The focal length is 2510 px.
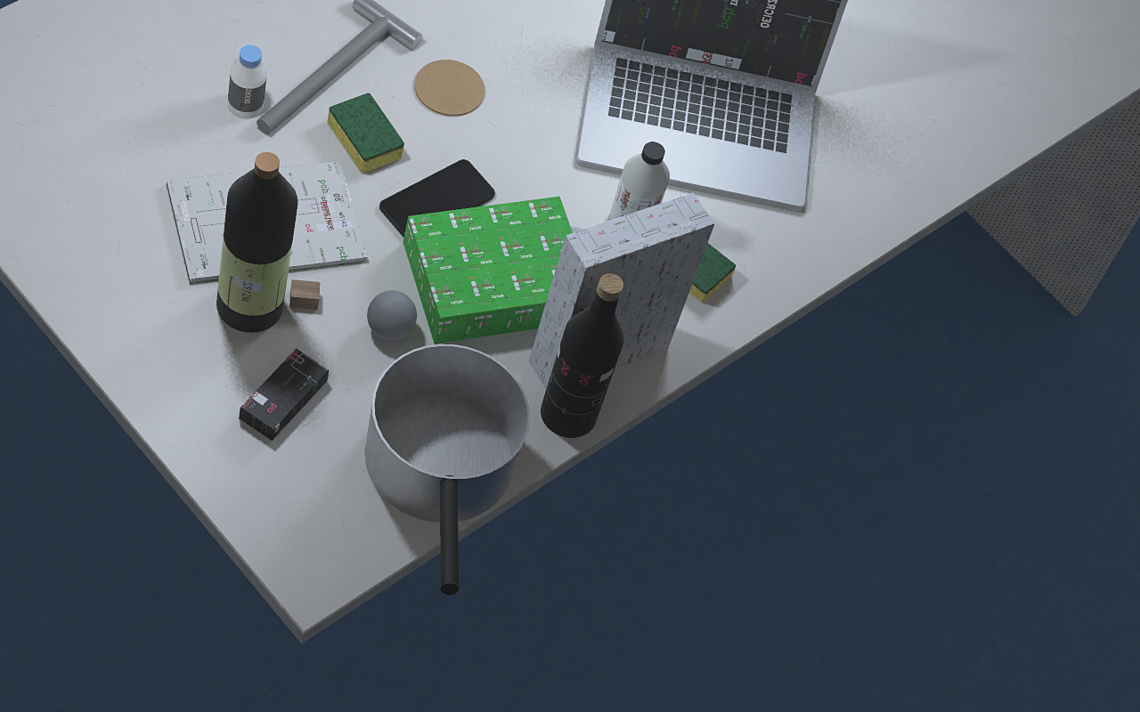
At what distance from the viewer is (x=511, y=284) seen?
334.0cm

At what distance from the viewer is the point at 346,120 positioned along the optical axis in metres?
3.479

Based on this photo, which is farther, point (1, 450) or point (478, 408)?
point (1, 450)

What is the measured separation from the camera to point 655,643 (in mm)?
4089

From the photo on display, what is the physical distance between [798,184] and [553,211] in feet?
1.280

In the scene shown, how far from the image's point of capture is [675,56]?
366.7 cm

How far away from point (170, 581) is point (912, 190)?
133.2cm

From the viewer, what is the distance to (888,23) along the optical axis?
149.95 inches

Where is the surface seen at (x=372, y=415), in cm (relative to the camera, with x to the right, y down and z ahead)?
(-24.6, 7.4, 312.7)

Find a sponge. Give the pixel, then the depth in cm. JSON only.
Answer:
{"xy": [365, 133], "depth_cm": 347.3}

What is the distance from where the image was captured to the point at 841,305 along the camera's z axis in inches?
178.71

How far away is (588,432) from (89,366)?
65.2 centimetres

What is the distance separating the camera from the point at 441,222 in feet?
11.077

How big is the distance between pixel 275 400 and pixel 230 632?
0.857m

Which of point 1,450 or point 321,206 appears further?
point 1,450

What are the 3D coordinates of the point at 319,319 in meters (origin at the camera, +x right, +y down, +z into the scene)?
(-0.333, -0.049, 3.331)

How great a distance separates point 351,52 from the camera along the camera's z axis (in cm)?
356.2

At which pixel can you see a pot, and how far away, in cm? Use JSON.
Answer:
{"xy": [445, 439], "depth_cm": 325.7}
